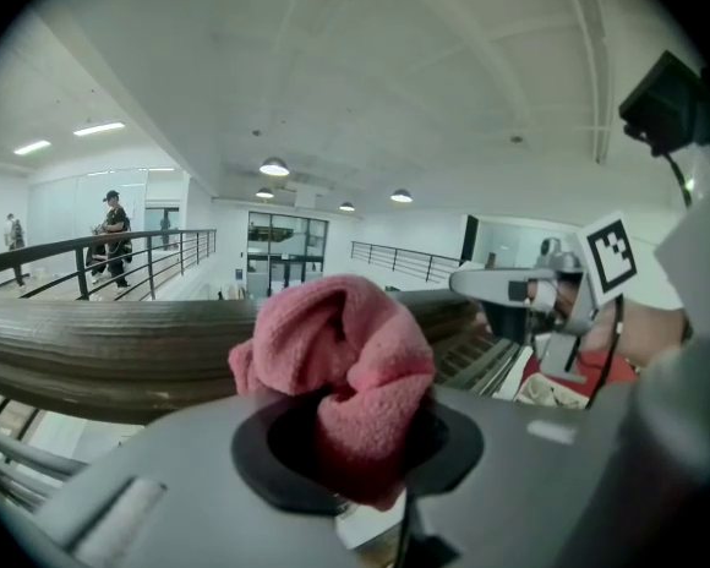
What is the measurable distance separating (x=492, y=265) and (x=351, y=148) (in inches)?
175.03

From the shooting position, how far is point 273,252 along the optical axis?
284.40 inches

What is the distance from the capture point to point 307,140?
149.57 inches

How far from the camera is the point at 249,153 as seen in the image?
4096mm

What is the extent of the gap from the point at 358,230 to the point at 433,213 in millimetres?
3954

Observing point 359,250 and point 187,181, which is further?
point 359,250

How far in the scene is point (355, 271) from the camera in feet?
27.32

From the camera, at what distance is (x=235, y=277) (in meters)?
6.36

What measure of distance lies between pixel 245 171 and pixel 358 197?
15.177ft

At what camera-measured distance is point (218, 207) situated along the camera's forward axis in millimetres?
5312

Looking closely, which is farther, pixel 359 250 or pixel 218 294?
pixel 359 250

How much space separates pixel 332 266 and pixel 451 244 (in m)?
5.37

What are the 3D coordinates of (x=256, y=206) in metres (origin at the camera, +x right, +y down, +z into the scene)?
(-3.593, -2.861, 5.908)

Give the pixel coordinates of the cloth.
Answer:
(342, 353)

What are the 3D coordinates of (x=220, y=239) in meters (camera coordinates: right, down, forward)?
(-4.892, -1.641, 5.681)

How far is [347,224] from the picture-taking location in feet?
27.24

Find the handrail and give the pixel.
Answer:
(91, 353)

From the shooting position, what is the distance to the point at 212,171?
348.4 cm

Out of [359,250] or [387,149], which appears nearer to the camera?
[387,149]
